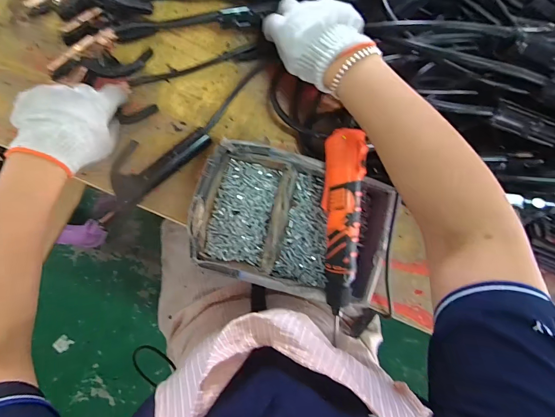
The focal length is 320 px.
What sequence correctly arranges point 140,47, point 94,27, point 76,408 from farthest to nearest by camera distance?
point 76,408 > point 140,47 > point 94,27

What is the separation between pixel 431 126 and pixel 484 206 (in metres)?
0.082

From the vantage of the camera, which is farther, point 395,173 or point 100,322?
point 100,322

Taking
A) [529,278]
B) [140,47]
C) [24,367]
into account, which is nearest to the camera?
[529,278]

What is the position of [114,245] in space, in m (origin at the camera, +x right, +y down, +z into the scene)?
(-0.628, 0.142, 1.170)

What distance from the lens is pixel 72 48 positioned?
39.0 cm

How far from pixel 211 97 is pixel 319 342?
1.184 feet

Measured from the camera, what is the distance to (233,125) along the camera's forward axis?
1.527 feet

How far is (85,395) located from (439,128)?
4.512 feet

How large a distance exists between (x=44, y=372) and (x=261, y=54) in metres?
1.272

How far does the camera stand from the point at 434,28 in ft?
1.222

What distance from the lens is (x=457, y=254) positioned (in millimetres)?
279

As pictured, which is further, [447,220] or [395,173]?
[395,173]

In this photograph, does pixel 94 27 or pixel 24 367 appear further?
pixel 94 27

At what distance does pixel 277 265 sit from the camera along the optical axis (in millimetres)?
459

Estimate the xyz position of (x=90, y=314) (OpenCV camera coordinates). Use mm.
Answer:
(-687, 389, 1106)

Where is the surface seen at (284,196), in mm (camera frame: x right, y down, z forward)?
(8, -16, 436)

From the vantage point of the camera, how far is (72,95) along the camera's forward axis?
0.343m

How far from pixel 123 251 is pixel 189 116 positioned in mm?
893

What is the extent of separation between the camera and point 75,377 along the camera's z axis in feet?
3.546

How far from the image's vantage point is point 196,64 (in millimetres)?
458

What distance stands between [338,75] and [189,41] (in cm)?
25.3

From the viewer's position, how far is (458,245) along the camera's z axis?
278 millimetres
